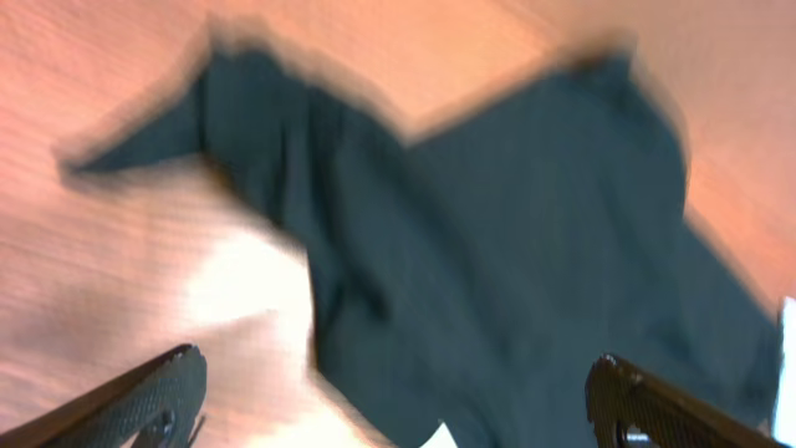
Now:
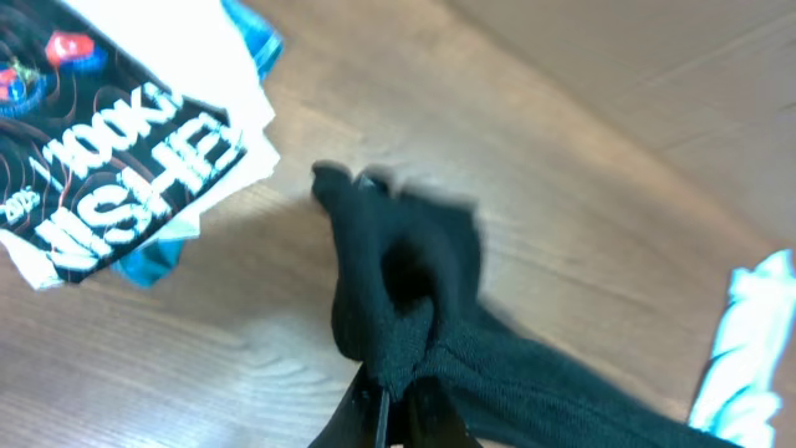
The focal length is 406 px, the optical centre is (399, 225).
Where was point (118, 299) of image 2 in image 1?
out of view
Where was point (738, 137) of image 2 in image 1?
out of view
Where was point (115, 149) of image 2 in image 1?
out of view
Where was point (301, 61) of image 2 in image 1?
out of view
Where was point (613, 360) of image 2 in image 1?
out of view
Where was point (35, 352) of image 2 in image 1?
out of view
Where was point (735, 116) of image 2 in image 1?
out of view
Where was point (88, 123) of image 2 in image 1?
out of view
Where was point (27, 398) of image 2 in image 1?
out of view
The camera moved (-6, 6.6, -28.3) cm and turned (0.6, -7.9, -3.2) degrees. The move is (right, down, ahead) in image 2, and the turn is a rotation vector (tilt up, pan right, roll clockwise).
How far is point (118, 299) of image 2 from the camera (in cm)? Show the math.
In image 1: out of view, so can't triangulate
Depth by eye ≈ 40.3 cm
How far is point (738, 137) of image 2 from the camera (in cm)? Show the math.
In image 1: out of view, so can't triangulate
Depth by eye ≈ 59.7 cm
